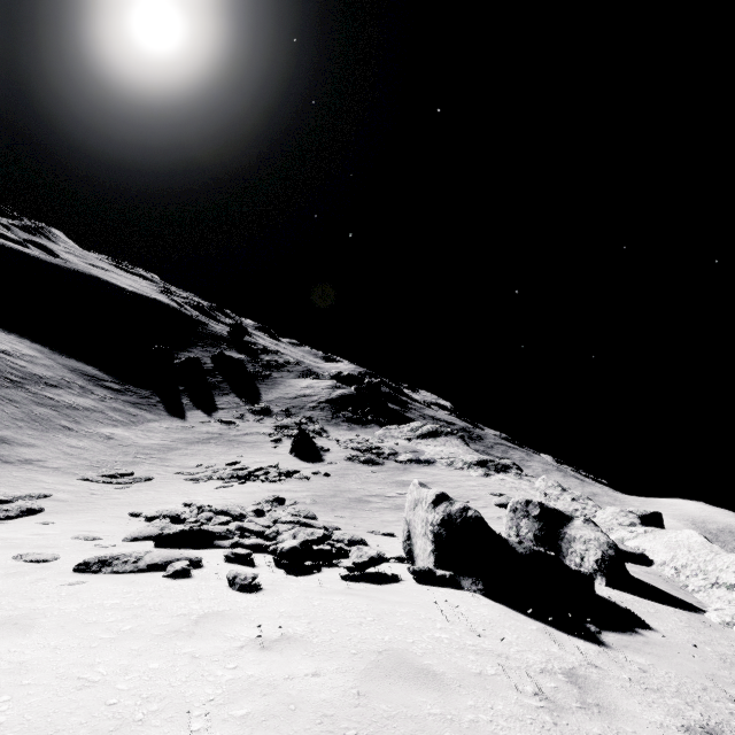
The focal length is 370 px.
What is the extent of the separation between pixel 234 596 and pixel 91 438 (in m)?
29.2

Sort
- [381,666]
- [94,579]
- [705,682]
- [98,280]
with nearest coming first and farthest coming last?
[381,666] < [705,682] < [94,579] < [98,280]

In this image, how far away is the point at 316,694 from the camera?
3.12 meters

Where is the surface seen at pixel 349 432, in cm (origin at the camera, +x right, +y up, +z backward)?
(-200, -728, -4122)

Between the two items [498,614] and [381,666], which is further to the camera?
[498,614]

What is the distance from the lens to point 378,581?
23.1 feet

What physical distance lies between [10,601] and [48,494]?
15.9 m

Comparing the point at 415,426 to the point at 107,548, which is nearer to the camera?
the point at 107,548

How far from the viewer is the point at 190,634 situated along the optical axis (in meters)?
4.11

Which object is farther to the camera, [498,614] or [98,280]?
[98,280]

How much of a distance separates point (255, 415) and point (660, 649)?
1638 inches

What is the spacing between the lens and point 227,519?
473 inches

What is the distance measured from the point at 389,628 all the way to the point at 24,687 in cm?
350

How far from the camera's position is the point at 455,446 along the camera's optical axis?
124 feet

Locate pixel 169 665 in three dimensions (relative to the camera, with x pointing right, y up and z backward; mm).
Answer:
(-1842, -2772, -3418)

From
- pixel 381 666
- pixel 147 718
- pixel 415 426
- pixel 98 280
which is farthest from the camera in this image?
pixel 98 280

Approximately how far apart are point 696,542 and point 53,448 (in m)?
34.2

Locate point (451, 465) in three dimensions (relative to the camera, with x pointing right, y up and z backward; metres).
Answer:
(7.00, -8.15, -30.48)

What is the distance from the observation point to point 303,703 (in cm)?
299

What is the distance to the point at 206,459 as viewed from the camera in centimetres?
2858

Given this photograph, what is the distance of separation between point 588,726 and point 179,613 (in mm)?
4612

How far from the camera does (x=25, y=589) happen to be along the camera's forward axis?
5562 mm

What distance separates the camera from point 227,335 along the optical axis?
75938mm
